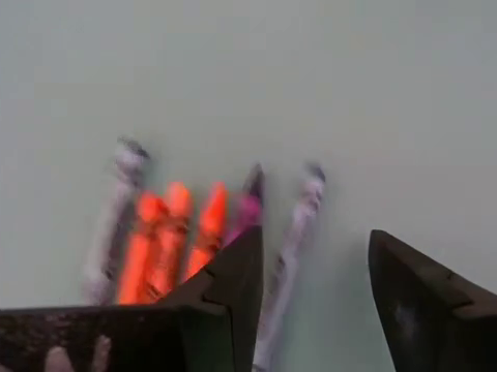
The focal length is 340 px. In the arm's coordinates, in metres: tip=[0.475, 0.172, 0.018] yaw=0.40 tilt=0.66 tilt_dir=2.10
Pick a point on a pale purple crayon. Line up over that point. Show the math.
Pale purple crayon: pixel (293, 238)
Where the gripper would land: (321, 249)
Gap right in the image: about -0.010 m
Gap up in the image: about 0.004 m
Image right, in the arm's axes = (cos(yaw), sin(yaw)) = (cos(0.40), sin(0.40)) = (0.921, 0.389)
Image up, in the arm's axes = (-sin(yaw), cos(yaw)) = (-0.389, 0.921)
Move = gap right * image right + gap up * image up = -0.010 * (0.921, 0.389) + 0.004 * (-0.389, 0.921) = (-0.011, 0.000) m
Target = tip + move = (0.475, 0.172) + (-0.011, 0.000) = (0.464, 0.172) m
Distance to move = sqrt((-0.011)^2 + 0.000^2) = 0.011 m
Lined up already (within 0.02 m)? 0.011 < 0.02, so yes
